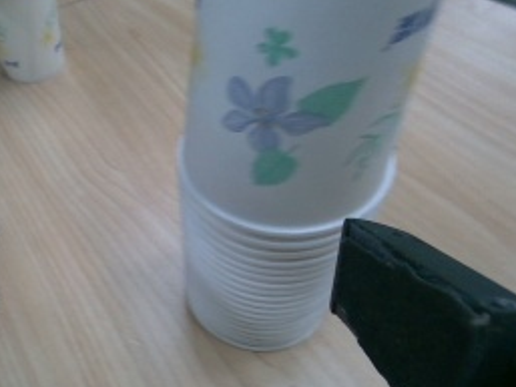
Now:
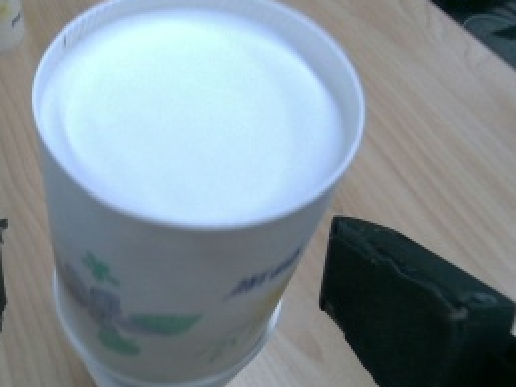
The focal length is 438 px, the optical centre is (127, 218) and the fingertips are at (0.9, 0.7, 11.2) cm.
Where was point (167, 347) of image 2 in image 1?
[324, 150]
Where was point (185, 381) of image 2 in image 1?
[329, 220]
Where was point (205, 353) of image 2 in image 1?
[354, 160]
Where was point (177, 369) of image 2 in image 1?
[326, 196]
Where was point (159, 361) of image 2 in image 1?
[312, 182]
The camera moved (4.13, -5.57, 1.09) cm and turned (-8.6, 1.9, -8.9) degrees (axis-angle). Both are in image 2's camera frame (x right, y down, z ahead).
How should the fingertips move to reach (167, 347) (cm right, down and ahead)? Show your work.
In image 1: (324, 150)
Lens distortion: small
Corrected for the turn = (324, 150) rotated by (8.6, -1.9, 8.9) degrees = (326, 114)
Disparity in y = 114 − 347 = -233 px
Pixels from centre = 114 − 218 = -104 px
Depth = (focal length × move down − pixels from centre × move ahead) / disparity = (438 × (-5.57) − (-104) × 1.09) / (-233) = (-2439.66 − (-113.36)) / (-233) = -2326.3 / (-233) = 10.0 cm
Right of the camera = (x − centre x) × depth / focal length = (167 − 127) × 10.0 / 438 = 0.9 cm
Down from the camera = (y − centre y) × depth / focal length = (347 − 218) × 10.0 / 438 = 2.9 cm
Offset = (right, down, depth) − fingertips = (0.9, 2.9, 10.0) − (0.9, 0.7, 11.2) = (0.0, 2.2, -1.2) cm
Is that point where the fingertips would close? no
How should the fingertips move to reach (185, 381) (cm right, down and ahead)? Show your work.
In image 1: (329, 220)
Lens distortion: small
Corrected for the turn = (329, 220) rotated by (8.6, -1.9, 8.9) degrees = (315, 185)
Disparity in y = 185 − 381 = -196 px
Pixels from centre = 185 − 218 = -33 px
Depth = (focal length × move down − pixels from centre × move ahead) / disparity = (438 × (-5.57) − (-33) × 1.09) / (-196) = (-2439.66 − (-35.97)) / (-196) = -2403.69 / (-196) = 12.3 cm
Right of the camera = (x − centre x) × depth / focal length = (185 − 127) × 12.3 / 438 = 1.6 cm
Down from the camera = (y − centre y) × depth / focal length = (381 − 218) × 12.3 / 438 = 4.6 cm
Offset = (right, down, depth) − fingertips = (1.6, 4.6, 12.3) − (0.9, 0.7, 11.2) = (0.7, 3.9, 1.1) cm
Is that point where the fingertips would close? no
